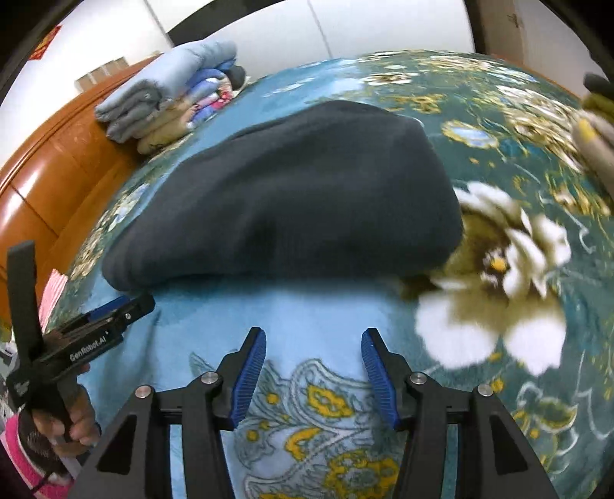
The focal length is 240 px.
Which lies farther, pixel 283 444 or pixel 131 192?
pixel 131 192

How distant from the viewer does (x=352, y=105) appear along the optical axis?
0.666 feet

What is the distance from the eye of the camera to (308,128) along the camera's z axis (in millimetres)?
165

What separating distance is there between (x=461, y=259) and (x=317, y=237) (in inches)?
3.75

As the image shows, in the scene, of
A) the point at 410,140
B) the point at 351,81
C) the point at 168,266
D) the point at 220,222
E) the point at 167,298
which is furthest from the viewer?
the point at 351,81

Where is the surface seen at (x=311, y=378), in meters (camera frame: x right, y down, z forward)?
(0.000, 0.064, 0.128)

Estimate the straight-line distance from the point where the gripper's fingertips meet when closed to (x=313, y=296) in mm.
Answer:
35

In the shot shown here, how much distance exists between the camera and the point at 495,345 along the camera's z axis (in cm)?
9.7

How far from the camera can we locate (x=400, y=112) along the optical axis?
0.941ft

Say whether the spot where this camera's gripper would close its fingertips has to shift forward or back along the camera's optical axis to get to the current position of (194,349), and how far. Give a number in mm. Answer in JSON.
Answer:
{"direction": "forward", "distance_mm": 39}

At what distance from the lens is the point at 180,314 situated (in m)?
0.195

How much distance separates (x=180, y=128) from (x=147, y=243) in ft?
3.024

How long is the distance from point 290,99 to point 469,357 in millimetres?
681

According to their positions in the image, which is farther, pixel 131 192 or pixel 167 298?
pixel 131 192

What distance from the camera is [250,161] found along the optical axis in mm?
162

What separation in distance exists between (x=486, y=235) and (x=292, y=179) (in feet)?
0.467

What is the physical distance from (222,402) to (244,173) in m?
0.150

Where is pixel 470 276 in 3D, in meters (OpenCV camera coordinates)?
(0.100, 0.004, 0.124)

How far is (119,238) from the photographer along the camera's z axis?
249 millimetres

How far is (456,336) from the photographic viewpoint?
4.31 inches

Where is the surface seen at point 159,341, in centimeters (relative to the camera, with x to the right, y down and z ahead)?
(-14.7, 6.9, 18.6)

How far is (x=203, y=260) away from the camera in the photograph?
0.169 metres

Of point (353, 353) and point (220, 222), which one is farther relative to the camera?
point (220, 222)

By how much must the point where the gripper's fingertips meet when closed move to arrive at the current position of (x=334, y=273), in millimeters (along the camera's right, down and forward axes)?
(13, -34, 13)

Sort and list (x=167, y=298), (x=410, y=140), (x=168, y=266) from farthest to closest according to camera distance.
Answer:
(x=167, y=298), (x=168, y=266), (x=410, y=140)

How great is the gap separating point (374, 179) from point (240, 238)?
92 mm

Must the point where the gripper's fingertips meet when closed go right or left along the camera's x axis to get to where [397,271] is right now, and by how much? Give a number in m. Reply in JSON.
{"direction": "right", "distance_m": 0.047}
